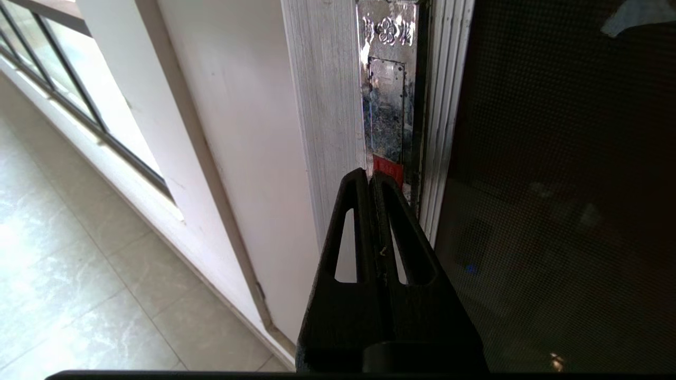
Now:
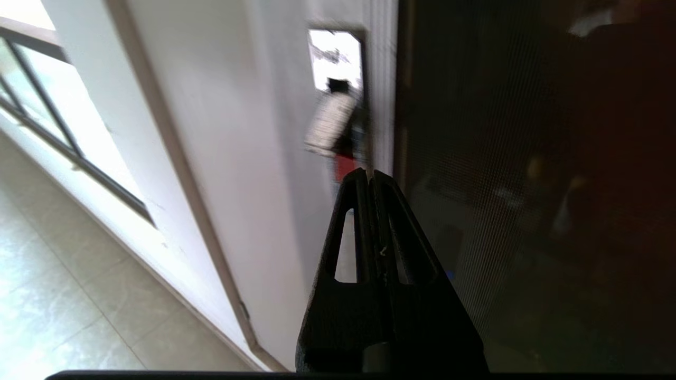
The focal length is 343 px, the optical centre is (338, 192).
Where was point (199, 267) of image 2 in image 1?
[217, 247]
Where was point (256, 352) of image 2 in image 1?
[271, 332]
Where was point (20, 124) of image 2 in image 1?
[49, 98]
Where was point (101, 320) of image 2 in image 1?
[124, 291]
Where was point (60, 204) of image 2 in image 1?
[86, 177]
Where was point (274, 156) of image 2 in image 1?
[295, 140]
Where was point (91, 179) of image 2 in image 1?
[115, 155]
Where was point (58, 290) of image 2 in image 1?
[85, 259]
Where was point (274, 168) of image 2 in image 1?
[295, 153]
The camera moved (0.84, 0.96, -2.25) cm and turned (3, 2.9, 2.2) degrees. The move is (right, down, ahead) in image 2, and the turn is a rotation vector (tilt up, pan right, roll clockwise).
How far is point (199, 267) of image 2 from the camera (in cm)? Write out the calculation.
Same point in image 1: (217, 247)
Lens distortion: small
With the camera's turn undone = (217, 247) rotated by (-3, -2.9, -2.2) degrees = (198, 272)
Shift in y = 272 - 267 = 5 px, too small to triangulate
Depth ≈ 118.3 cm
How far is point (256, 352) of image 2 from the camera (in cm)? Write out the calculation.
Same point in image 1: (271, 332)
Lens distortion: small
With the camera's turn undone = (271, 332) rotated by (-3, -2.9, -2.2) degrees = (257, 358)
Shift in y = 358 - 352 = 6 px, too small to triangulate
Depth ≈ 135.3 cm
